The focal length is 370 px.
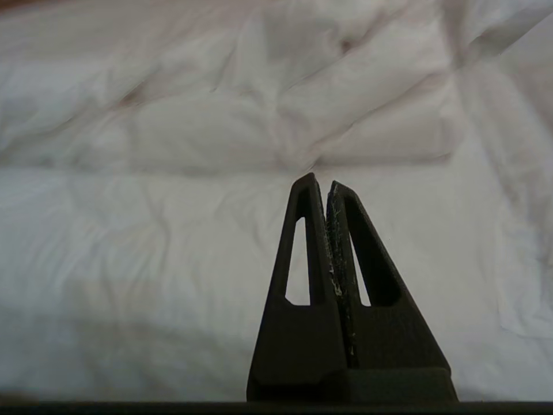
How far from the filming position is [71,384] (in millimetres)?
596

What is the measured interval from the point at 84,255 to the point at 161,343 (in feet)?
0.584

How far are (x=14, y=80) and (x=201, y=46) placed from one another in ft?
1.058

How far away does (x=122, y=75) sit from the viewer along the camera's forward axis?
690mm

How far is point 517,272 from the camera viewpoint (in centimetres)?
49.7

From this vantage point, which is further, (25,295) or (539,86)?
(539,86)

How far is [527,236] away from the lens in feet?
1.753

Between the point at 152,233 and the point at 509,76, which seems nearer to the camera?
the point at 152,233

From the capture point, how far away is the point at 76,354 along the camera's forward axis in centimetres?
55.0

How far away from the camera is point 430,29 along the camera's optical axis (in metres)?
0.650

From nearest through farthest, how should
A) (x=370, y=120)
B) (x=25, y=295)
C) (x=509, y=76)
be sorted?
(x=25, y=295)
(x=370, y=120)
(x=509, y=76)

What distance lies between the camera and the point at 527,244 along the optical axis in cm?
52.5

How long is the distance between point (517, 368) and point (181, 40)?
0.754 meters

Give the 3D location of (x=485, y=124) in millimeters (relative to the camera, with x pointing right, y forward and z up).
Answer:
(437, 751, 173)

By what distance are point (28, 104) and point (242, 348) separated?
0.543 meters

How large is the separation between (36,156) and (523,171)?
0.857 meters

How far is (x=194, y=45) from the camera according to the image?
28.91 inches

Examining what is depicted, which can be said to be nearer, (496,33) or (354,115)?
(354,115)

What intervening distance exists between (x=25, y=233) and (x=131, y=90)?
11.79 inches

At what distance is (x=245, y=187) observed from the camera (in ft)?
2.171

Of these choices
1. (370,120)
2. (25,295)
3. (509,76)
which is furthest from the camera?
(509,76)

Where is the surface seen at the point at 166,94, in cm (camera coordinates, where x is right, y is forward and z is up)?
(-20.6, 71.4, 21.1)

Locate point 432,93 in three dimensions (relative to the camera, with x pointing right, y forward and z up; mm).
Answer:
(278, 650, 204)
